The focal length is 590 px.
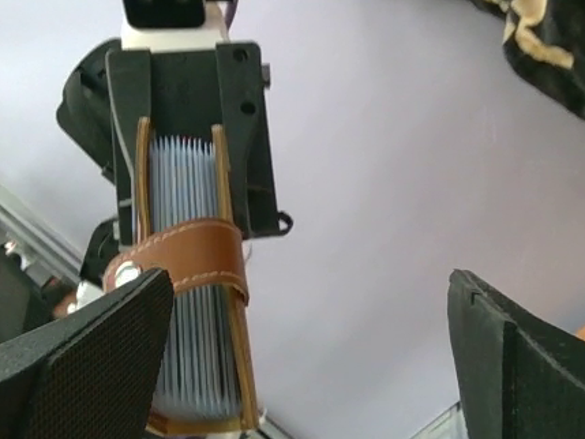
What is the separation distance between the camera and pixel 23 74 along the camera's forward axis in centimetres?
76.5

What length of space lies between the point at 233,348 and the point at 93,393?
0.09 meters

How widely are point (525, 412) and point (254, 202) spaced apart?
21.1cm

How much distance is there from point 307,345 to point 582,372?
742 mm

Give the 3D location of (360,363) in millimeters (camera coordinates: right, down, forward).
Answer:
(94, 195, 797)

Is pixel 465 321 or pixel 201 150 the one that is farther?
pixel 201 150

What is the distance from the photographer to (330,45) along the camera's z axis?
2.188ft

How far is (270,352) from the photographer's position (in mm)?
822

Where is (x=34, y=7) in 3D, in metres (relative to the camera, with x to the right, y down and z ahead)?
(-0.313, -0.259, 0.730)

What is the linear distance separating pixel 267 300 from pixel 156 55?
1.755 feet

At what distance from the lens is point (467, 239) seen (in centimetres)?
70.7

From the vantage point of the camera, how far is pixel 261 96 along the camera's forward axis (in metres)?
0.29

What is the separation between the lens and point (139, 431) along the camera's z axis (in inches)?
4.98

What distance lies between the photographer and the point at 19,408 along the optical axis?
80mm

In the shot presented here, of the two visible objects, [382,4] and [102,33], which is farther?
[102,33]

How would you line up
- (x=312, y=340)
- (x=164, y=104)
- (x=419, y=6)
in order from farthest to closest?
(x=312, y=340)
(x=419, y=6)
(x=164, y=104)

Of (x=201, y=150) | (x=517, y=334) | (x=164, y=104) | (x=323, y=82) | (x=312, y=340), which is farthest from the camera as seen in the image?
(x=312, y=340)

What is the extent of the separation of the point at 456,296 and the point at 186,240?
0.09 m

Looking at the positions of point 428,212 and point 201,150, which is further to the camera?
point 428,212

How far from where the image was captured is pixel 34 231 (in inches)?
32.40

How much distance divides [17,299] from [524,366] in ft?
2.41

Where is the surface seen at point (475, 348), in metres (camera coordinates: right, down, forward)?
(0.038, 0.026, 0.118)

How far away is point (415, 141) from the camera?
681 mm
